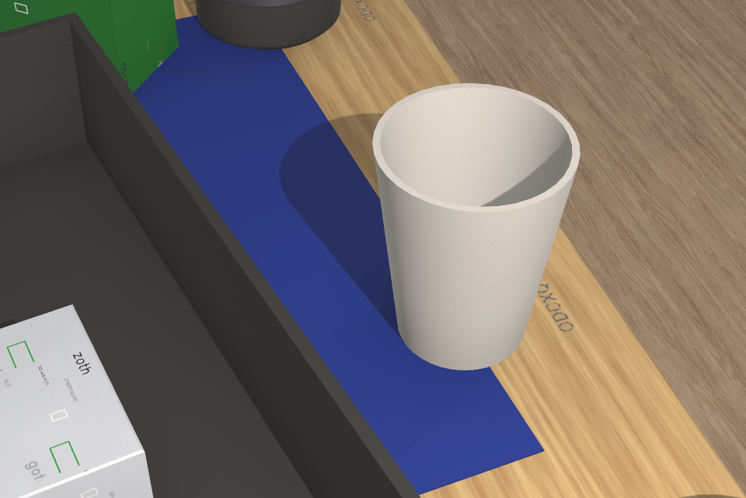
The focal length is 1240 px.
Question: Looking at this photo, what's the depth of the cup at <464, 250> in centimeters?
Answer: 47

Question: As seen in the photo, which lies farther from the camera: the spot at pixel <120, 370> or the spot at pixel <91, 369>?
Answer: spot at pixel <120, 370>

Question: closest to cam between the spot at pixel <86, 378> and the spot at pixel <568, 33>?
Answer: spot at pixel <86, 378>

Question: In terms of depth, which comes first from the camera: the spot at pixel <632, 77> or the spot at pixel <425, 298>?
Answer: spot at pixel <425, 298>

